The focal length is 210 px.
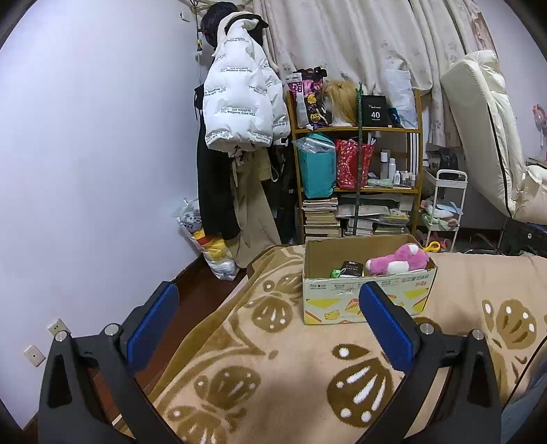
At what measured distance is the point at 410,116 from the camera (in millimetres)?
810

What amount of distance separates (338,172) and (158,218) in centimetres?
95.3

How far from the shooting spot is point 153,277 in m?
0.967

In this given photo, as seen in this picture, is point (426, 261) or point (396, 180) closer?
point (426, 261)

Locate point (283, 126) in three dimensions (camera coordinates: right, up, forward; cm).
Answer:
(4.9, 44.2, 92.7)

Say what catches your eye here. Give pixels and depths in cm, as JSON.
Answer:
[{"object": "wall", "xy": [99, 152], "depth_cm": 64.2}]

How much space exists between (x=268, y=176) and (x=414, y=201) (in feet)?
2.736

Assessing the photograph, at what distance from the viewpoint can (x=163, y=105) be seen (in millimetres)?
909

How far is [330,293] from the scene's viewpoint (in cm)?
32.1

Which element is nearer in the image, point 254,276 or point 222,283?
point 254,276

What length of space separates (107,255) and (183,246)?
47.5 cm

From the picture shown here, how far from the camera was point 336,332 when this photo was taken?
1.103ft

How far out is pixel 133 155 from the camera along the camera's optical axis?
0.811 m

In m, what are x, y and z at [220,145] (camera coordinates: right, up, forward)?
(-0.194, 0.281, 0.739)

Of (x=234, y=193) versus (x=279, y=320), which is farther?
(x=234, y=193)

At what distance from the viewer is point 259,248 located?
1.225 metres

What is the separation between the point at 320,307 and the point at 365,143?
2.900 ft

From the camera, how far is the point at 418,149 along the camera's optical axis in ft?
2.988
